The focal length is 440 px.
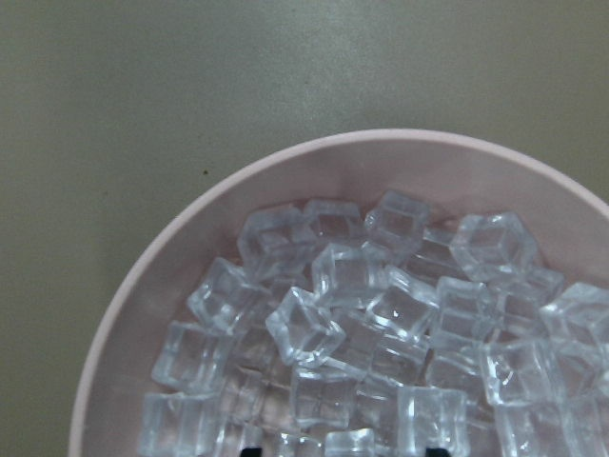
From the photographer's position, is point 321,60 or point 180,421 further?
point 321,60

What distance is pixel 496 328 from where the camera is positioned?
0.18m

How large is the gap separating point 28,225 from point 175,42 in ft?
0.42

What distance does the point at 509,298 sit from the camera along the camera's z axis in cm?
17.6

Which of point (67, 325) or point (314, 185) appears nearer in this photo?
point (314, 185)

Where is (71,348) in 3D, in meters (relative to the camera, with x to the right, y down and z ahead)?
(-0.122, 0.064, 0.229)

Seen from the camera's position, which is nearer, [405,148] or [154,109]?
[405,148]

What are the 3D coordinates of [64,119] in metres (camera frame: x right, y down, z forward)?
(-0.133, -0.059, 0.242)

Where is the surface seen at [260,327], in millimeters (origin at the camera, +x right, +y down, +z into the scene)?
(-19, 41, 181)

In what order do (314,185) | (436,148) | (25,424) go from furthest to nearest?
(25,424) → (314,185) → (436,148)

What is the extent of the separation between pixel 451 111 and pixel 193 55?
0.15 m

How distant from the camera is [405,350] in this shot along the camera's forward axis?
18.4cm

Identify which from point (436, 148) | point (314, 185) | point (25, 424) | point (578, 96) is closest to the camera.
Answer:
point (436, 148)

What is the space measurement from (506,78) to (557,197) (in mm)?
126

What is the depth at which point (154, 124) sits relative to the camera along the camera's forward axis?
0.794 feet

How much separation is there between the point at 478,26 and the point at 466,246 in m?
0.15

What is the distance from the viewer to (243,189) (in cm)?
17.0

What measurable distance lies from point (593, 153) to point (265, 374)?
0.695 feet

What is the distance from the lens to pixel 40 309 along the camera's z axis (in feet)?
0.76

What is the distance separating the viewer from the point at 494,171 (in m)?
0.15

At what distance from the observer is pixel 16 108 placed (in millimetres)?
242

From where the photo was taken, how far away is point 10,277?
233mm

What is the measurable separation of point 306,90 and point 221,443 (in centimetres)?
17.9
